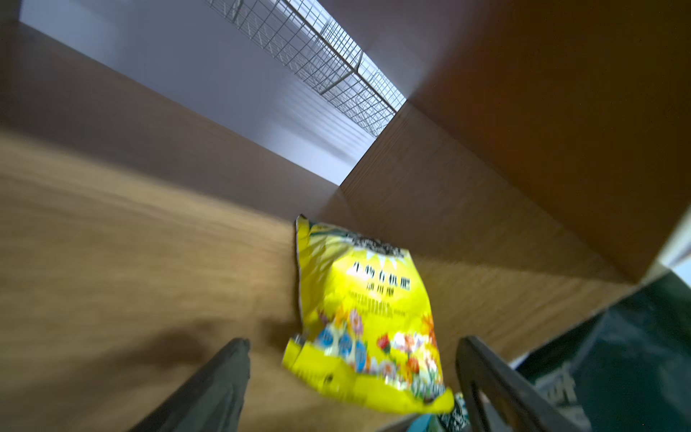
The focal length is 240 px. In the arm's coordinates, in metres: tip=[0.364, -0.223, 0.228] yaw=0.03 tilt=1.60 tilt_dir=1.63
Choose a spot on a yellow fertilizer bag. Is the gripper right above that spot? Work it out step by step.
Yellow fertilizer bag: at (363, 353)
Where the gripper would land: (312, 383)
Offset right in the picture ≈ 0.019 m
Offset up in the picture ≈ 0.014 m
Picture right, in the arm's axes = (cos(yaw), sin(yaw)) = (cos(0.03), sin(0.03)) = (1.000, 0.030)
Picture up, in the arm's axes = (-sin(yaw), cos(yaw)) = (-0.030, 1.000)
Move = offset right · picture right + offset up · picture up = 0.019 · (1.000, 0.030) + 0.014 · (-0.030, 1.000) = (0.019, 0.015) m
New position = tip + move = (0.364, -0.223) + (0.019, 0.015) = (0.383, -0.208) m
Length of the move = √(0.019² + 0.015²) = 0.024 m
Lined up (within 0.02 m)? 0.024 ≥ 0.02, so no
